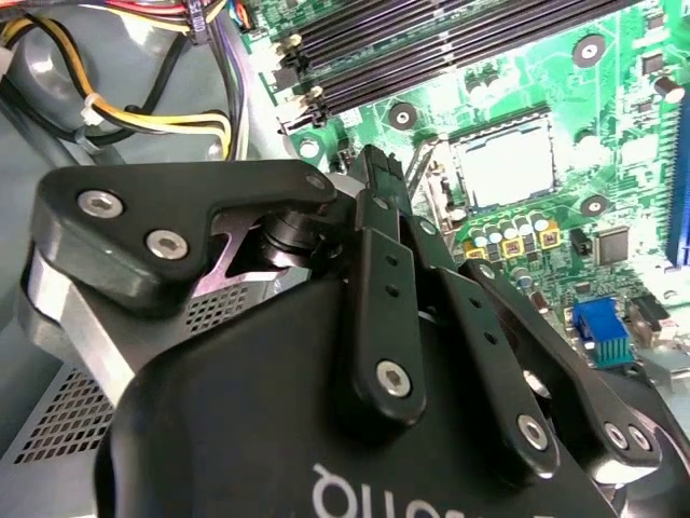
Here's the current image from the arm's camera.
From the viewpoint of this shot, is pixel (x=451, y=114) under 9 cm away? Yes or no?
no
